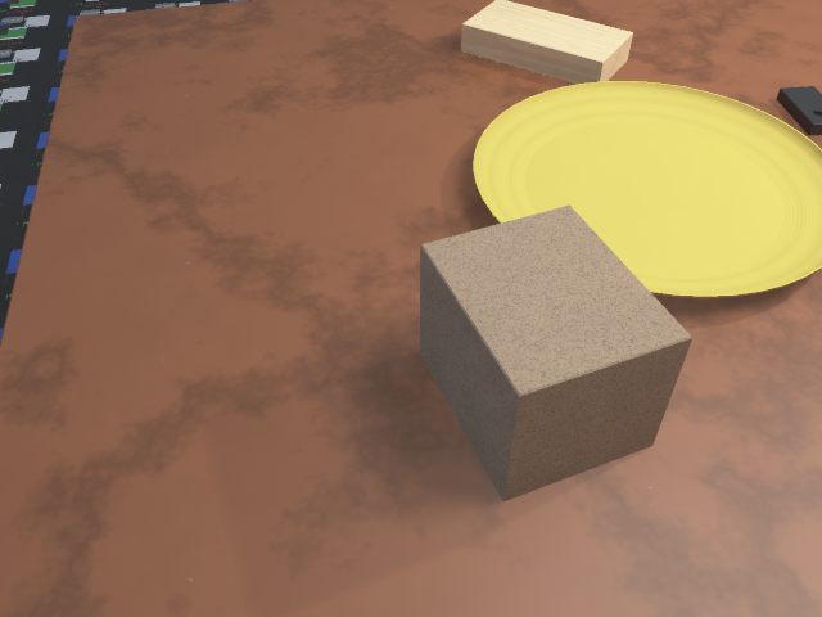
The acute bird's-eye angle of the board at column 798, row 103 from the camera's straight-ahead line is 6 degrees.
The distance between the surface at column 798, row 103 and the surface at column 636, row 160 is 0.172 meters.
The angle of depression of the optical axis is 45 degrees.
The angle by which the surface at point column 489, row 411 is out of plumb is 0 degrees.
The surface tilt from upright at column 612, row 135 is 90 degrees.
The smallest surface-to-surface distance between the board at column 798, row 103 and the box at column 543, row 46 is 0.141 meters.
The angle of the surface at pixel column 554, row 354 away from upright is 90 degrees.
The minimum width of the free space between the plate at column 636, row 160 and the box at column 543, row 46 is 0.019 meters.
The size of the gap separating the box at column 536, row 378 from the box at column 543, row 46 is 0.300 meters.
